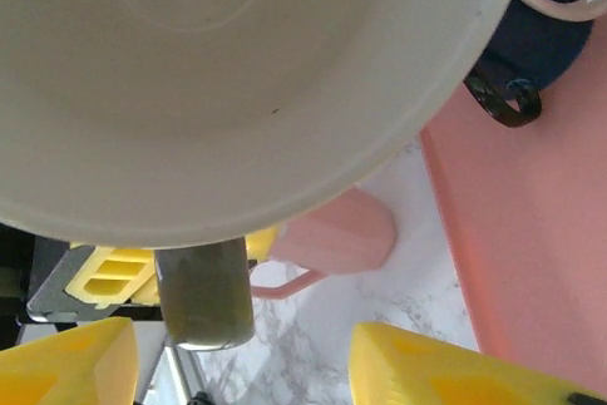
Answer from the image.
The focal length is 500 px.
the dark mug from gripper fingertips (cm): 29
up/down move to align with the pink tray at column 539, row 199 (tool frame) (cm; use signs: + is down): 8
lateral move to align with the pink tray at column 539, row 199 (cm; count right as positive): 18
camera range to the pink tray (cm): 29
